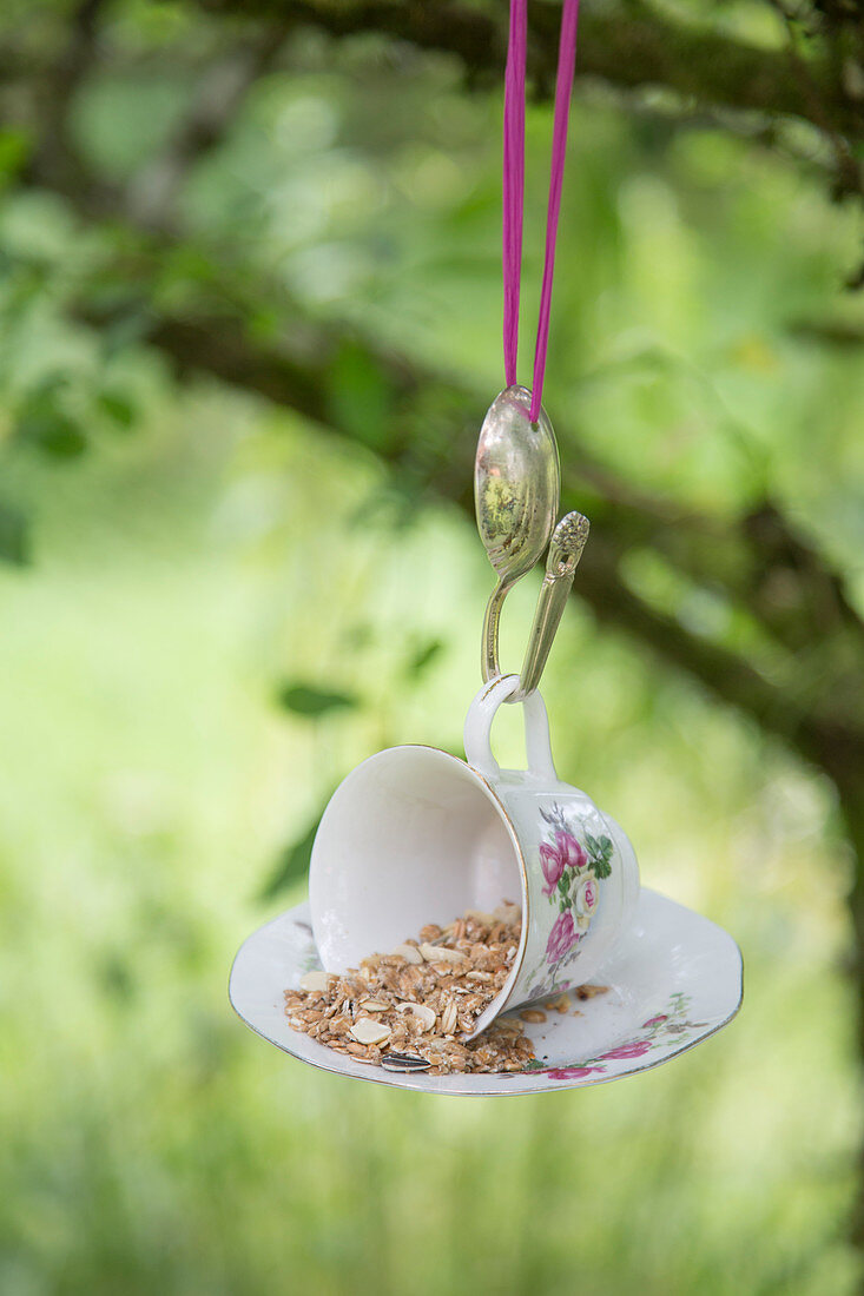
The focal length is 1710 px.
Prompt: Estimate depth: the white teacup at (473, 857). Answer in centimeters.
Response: 54.6

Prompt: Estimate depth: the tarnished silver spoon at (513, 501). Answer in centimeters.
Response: 46.7

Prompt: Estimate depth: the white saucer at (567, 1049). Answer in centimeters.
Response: 48.6

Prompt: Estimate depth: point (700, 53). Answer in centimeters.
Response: 55.6

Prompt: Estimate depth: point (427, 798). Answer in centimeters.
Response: 52.1

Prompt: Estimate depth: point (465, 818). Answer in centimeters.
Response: 53.7

